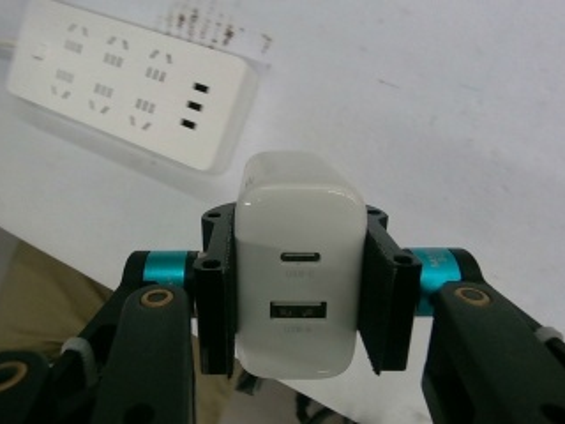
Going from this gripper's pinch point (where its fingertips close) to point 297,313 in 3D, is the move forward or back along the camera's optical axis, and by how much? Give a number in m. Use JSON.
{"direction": "back", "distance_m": 0.019}

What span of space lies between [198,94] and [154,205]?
0.103m

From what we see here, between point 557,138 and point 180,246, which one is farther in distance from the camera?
point 180,246

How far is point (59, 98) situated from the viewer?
307 millimetres

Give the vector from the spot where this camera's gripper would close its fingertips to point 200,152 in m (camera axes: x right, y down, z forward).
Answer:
(-0.060, -0.050, 0.166)

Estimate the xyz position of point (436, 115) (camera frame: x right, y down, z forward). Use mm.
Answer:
(104, -66, 270)

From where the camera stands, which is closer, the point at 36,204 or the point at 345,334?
the point at 345,334

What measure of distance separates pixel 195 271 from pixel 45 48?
33.4 cm

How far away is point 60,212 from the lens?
34.3 centimetres

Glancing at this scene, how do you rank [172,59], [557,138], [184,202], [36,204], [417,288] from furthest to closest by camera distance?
[36,204], [184,202], [172,59], [557,138], [417,288]

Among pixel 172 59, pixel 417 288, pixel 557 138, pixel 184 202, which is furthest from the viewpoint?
pixel 184 202

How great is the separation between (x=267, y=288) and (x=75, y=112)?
28.9cm

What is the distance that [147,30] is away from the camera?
28.7 cm

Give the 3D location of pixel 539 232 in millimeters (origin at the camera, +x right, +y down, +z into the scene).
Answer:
(163, 13, 258)

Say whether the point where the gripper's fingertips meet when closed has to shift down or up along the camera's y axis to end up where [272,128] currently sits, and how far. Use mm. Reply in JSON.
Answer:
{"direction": "up", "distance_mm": 71}

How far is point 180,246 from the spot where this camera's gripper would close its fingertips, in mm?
221

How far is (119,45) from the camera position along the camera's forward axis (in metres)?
0.293

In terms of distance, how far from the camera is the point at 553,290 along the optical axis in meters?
0.257

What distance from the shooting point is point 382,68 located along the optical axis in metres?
0.278

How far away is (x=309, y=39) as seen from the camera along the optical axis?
289 mm

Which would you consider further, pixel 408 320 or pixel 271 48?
pixel 271 48

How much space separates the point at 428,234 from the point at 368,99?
10.3 centimetres

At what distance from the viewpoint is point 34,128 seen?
0.347m

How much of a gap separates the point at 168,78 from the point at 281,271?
241 millimetres

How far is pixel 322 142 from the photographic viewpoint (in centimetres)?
28.8

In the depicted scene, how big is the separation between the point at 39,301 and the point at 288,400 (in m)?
0.666

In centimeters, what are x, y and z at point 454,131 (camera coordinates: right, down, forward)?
(11.5, -5.4, 26.8)
